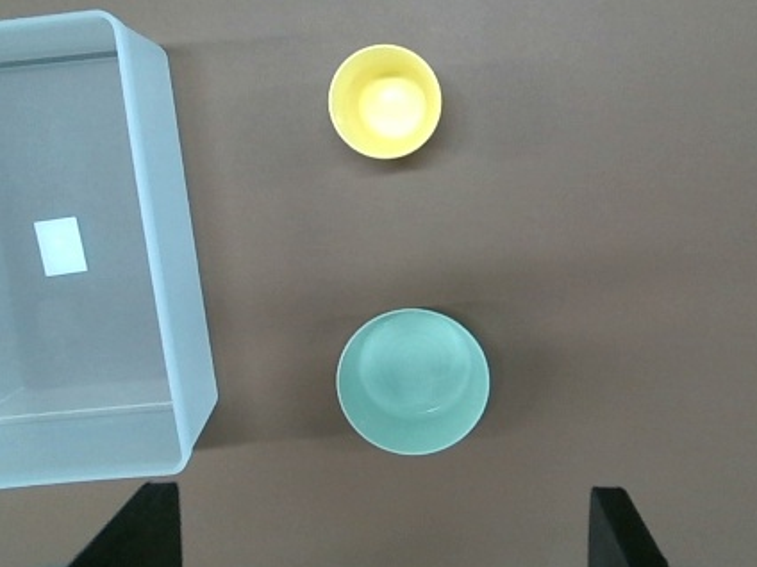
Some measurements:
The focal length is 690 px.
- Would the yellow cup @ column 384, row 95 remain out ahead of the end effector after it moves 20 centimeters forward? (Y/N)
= Y.
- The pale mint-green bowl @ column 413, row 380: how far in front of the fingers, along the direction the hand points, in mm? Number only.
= 413
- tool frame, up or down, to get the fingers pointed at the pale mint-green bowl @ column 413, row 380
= down
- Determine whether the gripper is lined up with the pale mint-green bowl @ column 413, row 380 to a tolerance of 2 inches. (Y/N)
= N.
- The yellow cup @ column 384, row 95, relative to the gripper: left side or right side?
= left
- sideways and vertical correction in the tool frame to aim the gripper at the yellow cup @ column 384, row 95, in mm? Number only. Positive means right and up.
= -28, 139
